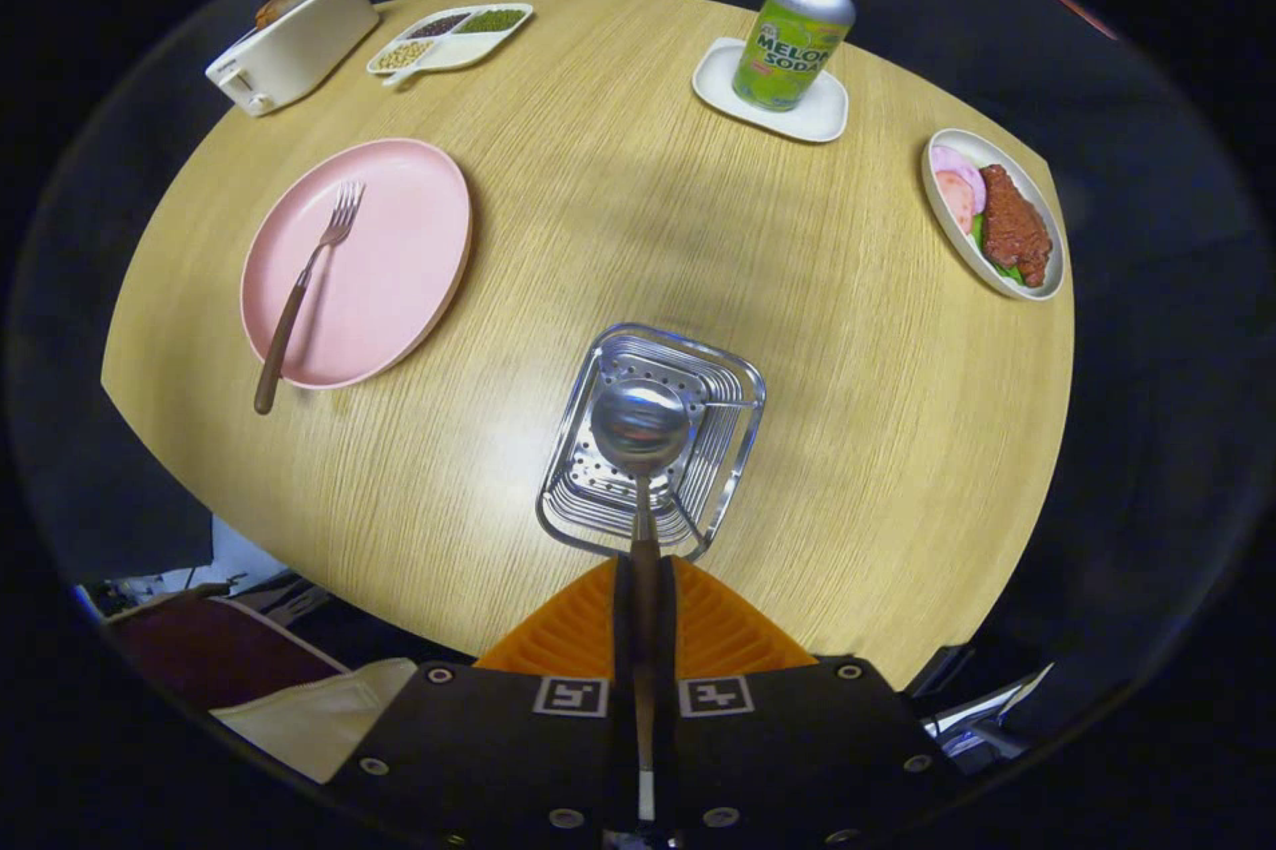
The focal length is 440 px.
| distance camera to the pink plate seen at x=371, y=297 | 9.5 in. |
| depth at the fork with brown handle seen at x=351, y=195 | 9.4 in. |
